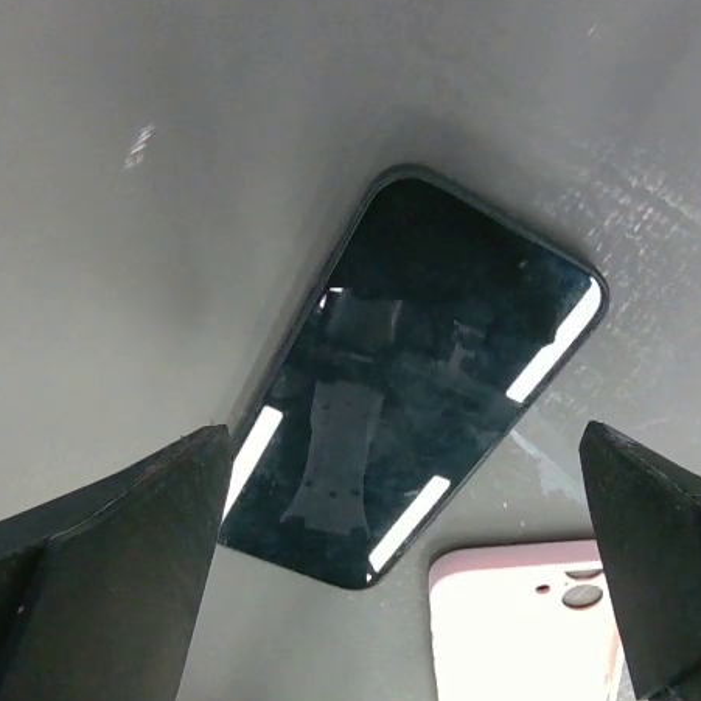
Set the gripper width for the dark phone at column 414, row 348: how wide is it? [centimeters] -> 7
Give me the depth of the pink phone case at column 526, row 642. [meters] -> 0.25
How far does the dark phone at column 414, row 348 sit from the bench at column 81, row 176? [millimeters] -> 97
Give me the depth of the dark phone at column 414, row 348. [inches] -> 7
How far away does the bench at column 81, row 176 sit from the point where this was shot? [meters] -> 0.15
